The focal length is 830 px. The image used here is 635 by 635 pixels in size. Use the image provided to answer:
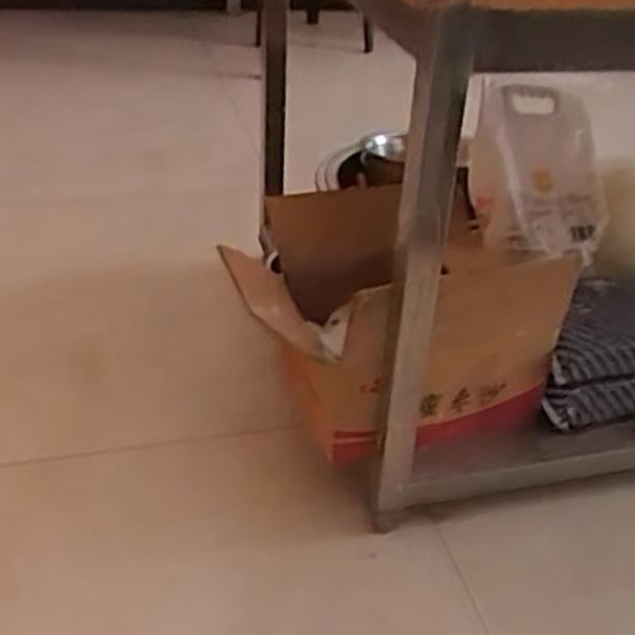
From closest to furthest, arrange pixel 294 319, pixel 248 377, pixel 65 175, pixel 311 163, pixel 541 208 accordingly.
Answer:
pixel 294 319
pixel 541 208
pixel 248 377
pixel 65 175
pixel 311 163

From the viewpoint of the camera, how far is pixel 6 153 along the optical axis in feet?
5.714

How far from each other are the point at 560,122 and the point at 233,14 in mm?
1393

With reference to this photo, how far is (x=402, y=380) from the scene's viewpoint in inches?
32.72

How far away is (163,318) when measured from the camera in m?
1.545

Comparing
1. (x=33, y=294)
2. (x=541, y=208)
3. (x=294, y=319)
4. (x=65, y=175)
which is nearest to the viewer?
(x=294, y=319)

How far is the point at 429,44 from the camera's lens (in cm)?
69.6

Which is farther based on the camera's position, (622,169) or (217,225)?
(217,225)

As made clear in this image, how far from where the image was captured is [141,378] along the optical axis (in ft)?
4.830

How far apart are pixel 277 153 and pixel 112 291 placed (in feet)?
1.532

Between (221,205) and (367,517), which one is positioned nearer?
(367,517)

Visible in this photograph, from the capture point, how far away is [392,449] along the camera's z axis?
891 mm

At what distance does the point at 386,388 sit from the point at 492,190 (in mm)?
382

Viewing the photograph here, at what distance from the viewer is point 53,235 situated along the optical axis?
1.666 m

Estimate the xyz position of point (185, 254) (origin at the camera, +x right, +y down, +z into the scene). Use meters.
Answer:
(-0.254, -0.121, 1.625)

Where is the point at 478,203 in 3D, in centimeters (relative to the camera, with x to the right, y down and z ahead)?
(21.8, -15.4, 112.2)

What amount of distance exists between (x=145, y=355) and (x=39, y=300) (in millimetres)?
256

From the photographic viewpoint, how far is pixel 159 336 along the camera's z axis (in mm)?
1520

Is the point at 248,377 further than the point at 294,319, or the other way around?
the point at 248,377

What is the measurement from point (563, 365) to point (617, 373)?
9.4cm

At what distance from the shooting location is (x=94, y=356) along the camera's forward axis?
1.517 meters

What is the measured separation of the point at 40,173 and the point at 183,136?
1.075ft

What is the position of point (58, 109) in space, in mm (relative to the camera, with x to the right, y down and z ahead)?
(-575, -461, 1883)
